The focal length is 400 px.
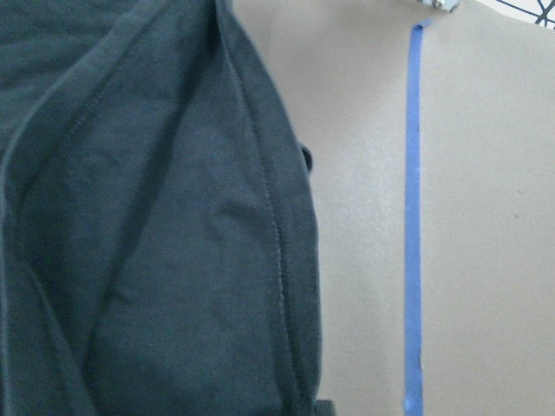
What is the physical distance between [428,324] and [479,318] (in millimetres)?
33

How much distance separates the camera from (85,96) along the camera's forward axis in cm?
22.1

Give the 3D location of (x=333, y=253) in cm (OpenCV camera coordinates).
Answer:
(3.1, 2.7, 22.9)

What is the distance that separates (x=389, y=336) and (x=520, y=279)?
98mm

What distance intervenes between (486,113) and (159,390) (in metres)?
0.291

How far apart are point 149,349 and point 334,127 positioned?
176 mm

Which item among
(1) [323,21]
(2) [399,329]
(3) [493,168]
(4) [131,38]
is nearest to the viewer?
(2) [399,329]

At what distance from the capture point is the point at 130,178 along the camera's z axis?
0.212 m

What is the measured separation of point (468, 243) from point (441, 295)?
1.68 inches

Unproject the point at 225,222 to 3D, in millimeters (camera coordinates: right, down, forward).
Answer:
(-28, 8, 210)

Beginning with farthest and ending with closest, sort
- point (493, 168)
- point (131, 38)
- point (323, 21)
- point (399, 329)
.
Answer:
point (323, 21)
point (493, 168)
point (131, 38)
point (399, 329)

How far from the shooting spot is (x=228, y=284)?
19.7 centimetres

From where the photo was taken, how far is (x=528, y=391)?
21.5cm

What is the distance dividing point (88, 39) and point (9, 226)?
0.128 m

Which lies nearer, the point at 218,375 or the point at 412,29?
the point at 218,375

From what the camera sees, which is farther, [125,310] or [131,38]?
[131,38]

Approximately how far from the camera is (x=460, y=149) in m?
0.284

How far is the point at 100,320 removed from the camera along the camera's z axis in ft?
0.606

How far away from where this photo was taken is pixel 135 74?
0.235 meters

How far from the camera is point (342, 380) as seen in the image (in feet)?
0.653

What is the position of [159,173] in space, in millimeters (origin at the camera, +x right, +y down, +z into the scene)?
(-65, -18, 220)

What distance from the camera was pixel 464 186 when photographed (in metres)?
0.270

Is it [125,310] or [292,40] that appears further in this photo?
[292,40]
